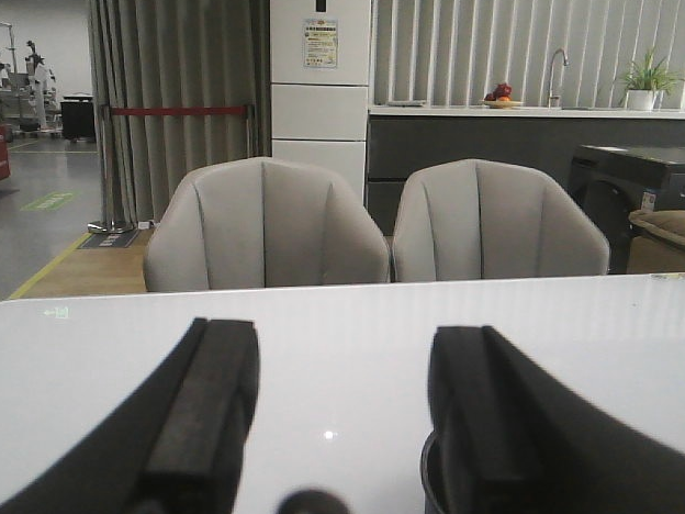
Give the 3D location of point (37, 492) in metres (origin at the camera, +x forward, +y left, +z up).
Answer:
(0.068, 0.037, -0.029)

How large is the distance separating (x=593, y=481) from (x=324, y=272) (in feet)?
3.60

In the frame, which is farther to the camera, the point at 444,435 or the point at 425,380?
the point at 425,380

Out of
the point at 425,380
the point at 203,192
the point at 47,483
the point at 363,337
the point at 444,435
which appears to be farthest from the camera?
the point at 203,192

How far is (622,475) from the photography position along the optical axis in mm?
70

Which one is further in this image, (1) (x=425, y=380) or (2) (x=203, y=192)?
(2) (x=203, y=192)

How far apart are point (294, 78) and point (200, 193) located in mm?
2247

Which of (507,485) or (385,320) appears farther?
(385,320)

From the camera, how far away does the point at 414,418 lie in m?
0.56

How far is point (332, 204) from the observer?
3.794ft

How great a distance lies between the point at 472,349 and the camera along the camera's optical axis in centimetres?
10.8

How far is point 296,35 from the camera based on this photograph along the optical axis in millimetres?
3077

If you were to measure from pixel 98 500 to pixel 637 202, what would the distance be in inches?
88.42

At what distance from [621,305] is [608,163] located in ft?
5.07

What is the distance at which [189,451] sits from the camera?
0.08 m

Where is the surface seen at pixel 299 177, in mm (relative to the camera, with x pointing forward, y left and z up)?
(1180, 96, 176)

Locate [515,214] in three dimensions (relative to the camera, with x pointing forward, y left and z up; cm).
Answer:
(124.9, -40.2, 9.9)

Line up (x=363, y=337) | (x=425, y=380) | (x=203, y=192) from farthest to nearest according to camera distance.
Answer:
(x=203, y=192) > (x=363, y=337) > (x=425, y=380)

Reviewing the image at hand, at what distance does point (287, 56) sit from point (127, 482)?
328.5 centimetres

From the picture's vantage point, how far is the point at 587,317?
32.30 inches

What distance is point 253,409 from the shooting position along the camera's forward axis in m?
0.11

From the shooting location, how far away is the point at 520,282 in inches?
37.47

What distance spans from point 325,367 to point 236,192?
59.0 centimetres
